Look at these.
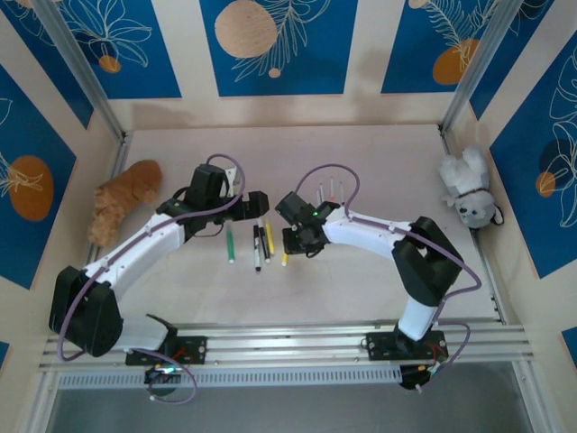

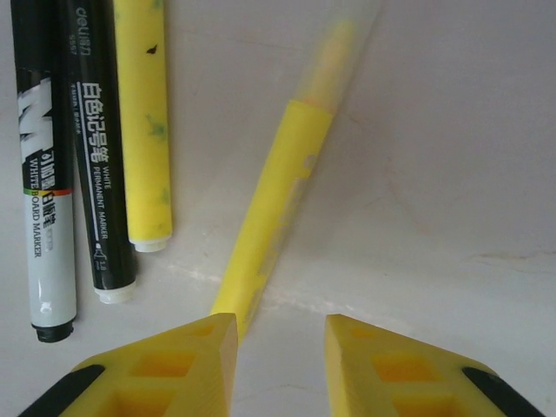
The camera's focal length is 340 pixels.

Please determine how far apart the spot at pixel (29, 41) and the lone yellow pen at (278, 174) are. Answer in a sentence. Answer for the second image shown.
The vector from the spot at pixel (29, 41) to the lone yellow pen at (278, 174) has a length of 95 mm.
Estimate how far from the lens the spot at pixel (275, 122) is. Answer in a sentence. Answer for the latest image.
The camera is separated from the spot at pixel (275, 122) by 116 mm.
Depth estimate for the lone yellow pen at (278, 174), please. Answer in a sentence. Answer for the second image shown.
The picture puts the lone yellow pen at (278, 174) at a depth of 108 mm.
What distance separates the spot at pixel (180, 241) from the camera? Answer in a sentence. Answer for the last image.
By my estimate, the spot at pixel (180, 241) is 133 mm from the camera.
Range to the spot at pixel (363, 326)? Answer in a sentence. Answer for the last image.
The depth at the spot at pixel (363, 326) is 82 mm.
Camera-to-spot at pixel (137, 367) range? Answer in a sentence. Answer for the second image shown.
The spot at pixel (137, 367) is at a depth of 66 mm.
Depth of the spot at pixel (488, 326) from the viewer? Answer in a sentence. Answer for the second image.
The depth at the spot at pixel (488, 326) is 117 mm.
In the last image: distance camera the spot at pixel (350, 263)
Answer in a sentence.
The distance from the camera to the spot at pixel (350, 263) comes out to 122 mm.
